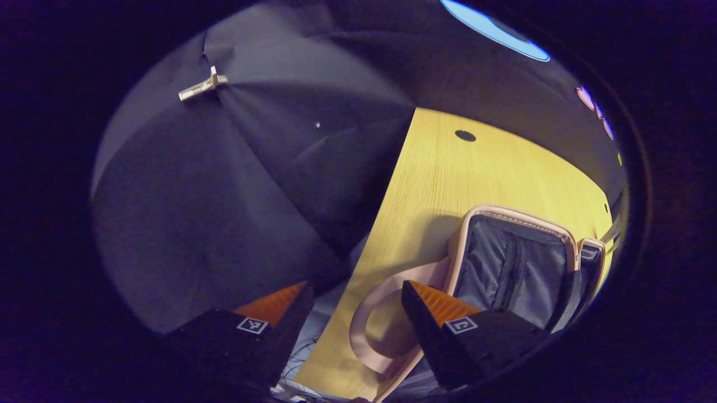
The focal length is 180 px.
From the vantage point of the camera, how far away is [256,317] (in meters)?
0.071

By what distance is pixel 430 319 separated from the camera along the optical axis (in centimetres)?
7.7

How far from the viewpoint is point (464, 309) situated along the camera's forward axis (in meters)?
0.078

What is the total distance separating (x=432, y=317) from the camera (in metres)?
0.077

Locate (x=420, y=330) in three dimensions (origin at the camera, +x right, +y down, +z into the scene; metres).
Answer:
(0.041, 0.092, 0.083)

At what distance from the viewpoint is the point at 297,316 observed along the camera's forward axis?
0.095 metres

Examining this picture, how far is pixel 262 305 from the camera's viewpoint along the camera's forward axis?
8.6 cm

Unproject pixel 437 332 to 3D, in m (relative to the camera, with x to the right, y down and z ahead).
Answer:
(0.042, 0.076, 0.064)

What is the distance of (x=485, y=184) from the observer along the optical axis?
28.1cm

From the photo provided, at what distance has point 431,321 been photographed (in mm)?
76

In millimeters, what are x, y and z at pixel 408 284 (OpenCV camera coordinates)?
(42, 75, 131)

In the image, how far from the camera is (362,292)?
20.1cm
